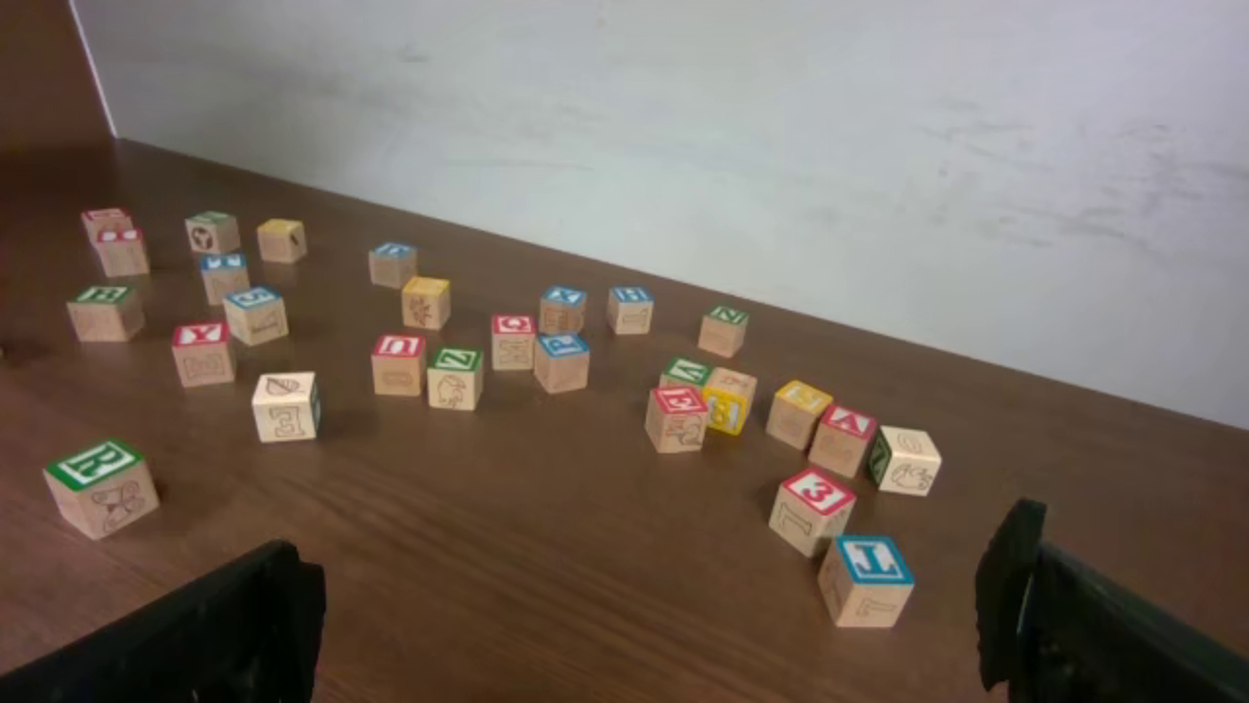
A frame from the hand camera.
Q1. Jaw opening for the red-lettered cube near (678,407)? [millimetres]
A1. 39 millimetres

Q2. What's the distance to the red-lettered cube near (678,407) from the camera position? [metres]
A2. 0.395 metres

